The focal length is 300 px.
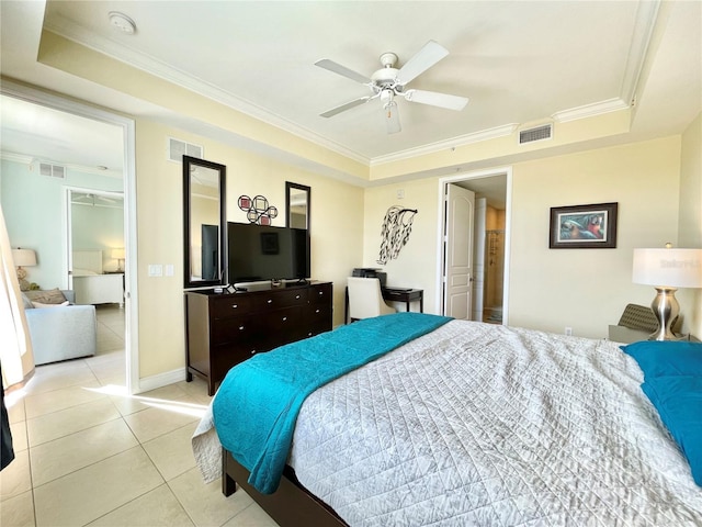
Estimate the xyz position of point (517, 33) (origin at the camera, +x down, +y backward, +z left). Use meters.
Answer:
(-1.50, -1.96, -1.09)

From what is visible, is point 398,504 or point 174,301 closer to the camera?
point 398,504

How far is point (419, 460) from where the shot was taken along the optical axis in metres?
0.88

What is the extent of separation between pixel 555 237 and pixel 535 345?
6.94 feet

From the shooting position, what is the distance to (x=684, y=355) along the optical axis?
4.35 feet

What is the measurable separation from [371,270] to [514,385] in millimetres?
3450

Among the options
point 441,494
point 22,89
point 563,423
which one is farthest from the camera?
point 22,89

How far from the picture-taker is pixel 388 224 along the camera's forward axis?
4.84m

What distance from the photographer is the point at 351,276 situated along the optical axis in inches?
192

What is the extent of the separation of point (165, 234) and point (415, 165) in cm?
315

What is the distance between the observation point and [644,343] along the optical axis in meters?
1.64

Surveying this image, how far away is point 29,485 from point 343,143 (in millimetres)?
3951

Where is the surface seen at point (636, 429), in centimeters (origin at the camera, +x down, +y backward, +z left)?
(55, -98, -94)

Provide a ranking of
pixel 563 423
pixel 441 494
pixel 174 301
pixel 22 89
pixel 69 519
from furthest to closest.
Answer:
pixel 174 301 > pixel 22 89 > pixel 69 519 > pixel 563 423 > pixel 441 494

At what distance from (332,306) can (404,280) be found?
3.99 ft

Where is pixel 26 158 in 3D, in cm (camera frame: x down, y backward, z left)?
(-158, -450, 488)

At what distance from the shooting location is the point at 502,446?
2.96 ft

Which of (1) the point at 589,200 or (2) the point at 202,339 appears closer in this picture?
(2) the point at 202,339

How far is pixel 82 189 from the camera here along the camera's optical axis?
5059 millimetres

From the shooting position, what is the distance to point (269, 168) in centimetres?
364

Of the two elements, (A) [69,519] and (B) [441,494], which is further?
(A) [69,519]

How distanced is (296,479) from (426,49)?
7.53 ft

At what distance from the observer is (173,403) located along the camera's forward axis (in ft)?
8.32
